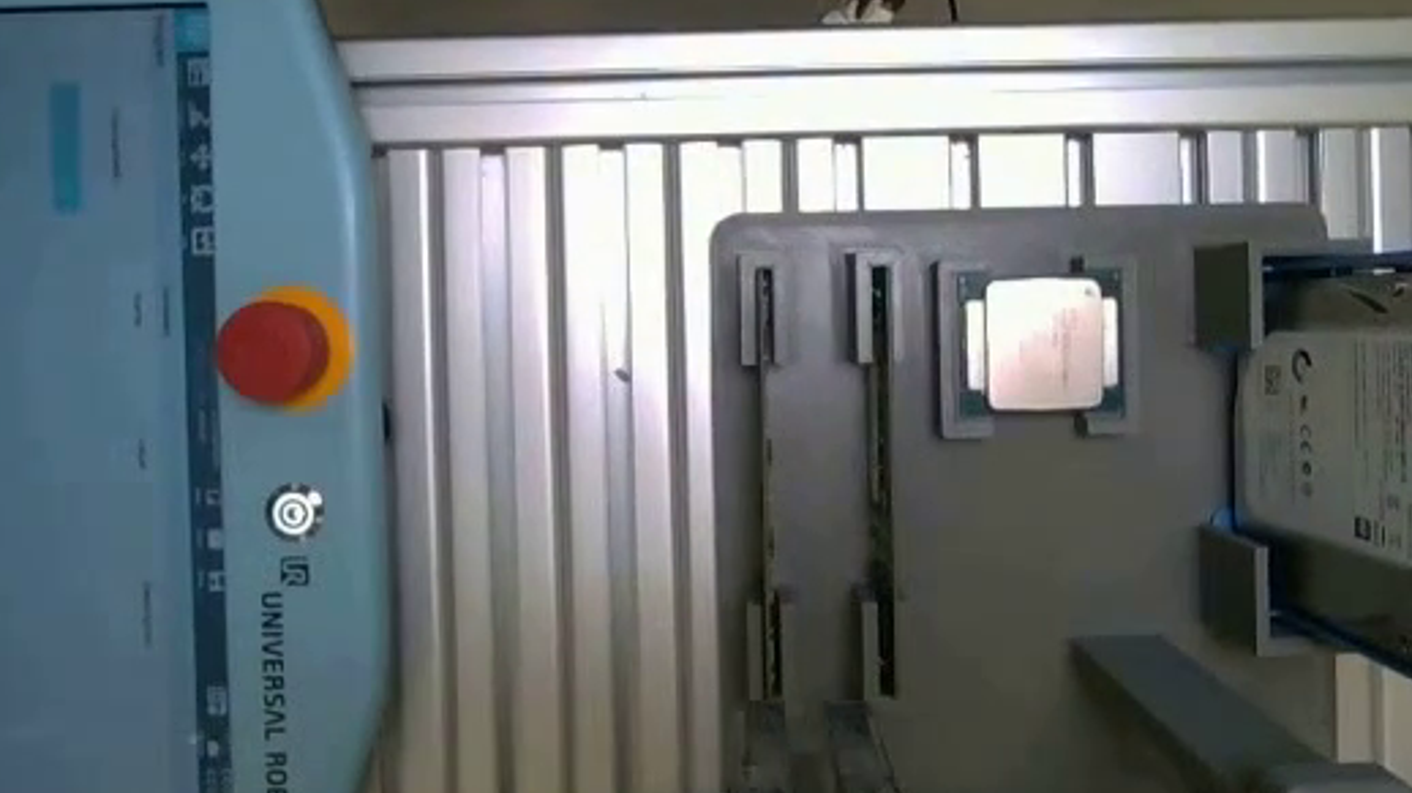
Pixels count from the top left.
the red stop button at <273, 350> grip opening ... 1.2 inches
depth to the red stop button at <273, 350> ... 11.9 inches
